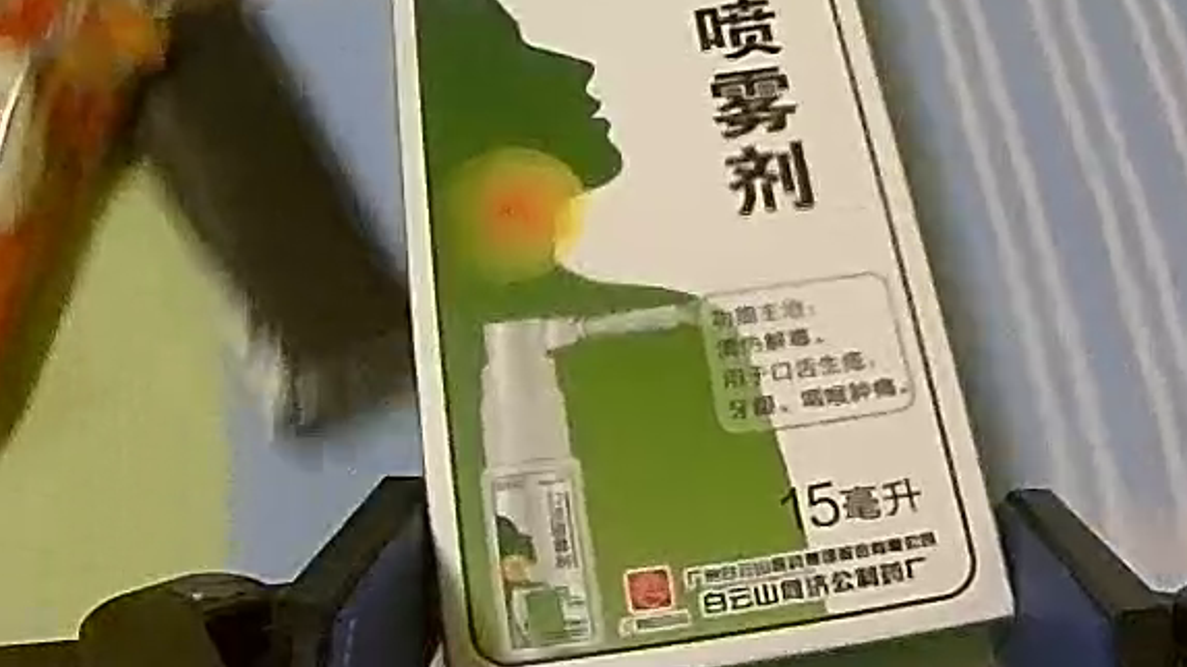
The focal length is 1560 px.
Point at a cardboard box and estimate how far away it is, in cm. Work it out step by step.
Location: (692, 396)
Edges: (411, 271), (913, 209)
Span in the image = √((913 - 411)² + (271 - 209)²) = 506 px
Real span ≈ 4.9 cm
Distance = focal length · real span / span in the image = 1560 · 4.9 / 506 = 15.1 cm
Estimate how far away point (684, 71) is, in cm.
16.1
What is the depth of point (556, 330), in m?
0.14
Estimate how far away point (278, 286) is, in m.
0.19
